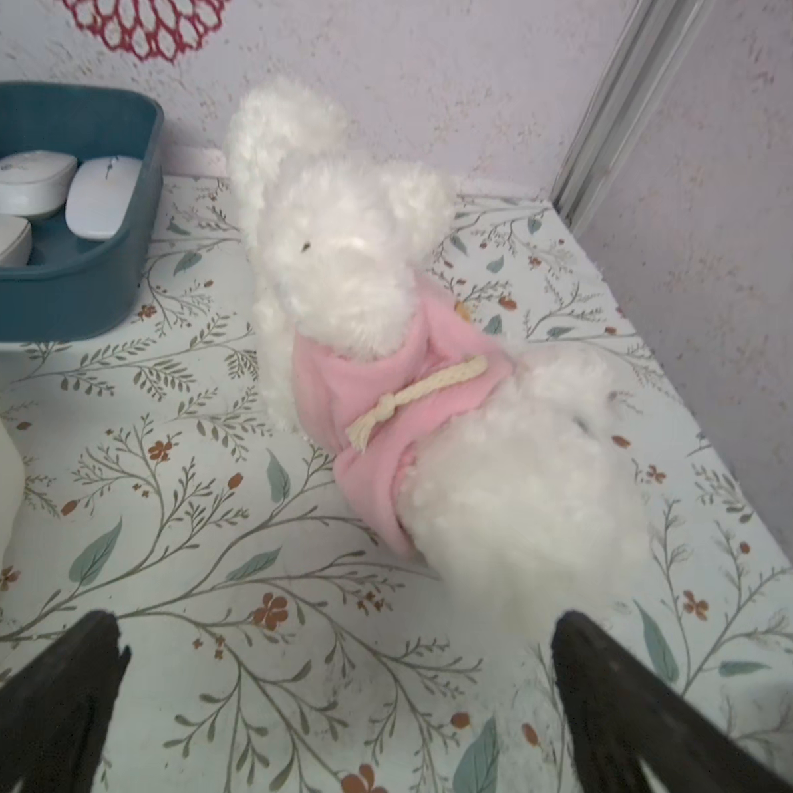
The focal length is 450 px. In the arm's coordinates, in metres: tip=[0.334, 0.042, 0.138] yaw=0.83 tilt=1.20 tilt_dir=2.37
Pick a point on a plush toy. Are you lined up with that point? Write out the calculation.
Plush toy: at (477, 464)
Spot straight below the gripper: (314, 729)
Error right in the picture ≈ 0.048 m
Error up in the picture ≈ 0.057 m
Picture right, in the arm's axes = (cos(yaw), sin(yaw)) = (cos(0.83), sin(0.83)) = (0.675, 0.738)
Picture up, in the arm's axes = (-sin(yaw), cos(yaw)) = (-0.738, 0.675)
Move = error right * picture right + error up * picture up = 0.048 * (0.675, 0.738) + 0.057 * (-0.738, 0.675) = (-0.010, 0.074) m
Target = tip + move = (0.334, 0.042) + (-0.010, 0.074) = (0.324, 0.116) m
Distance to move = sqrt((-0.010)^2 + 0.074^2) = 0.075 m
Lined up (within 0.02 m)? 0.075 >= 0.02, so no
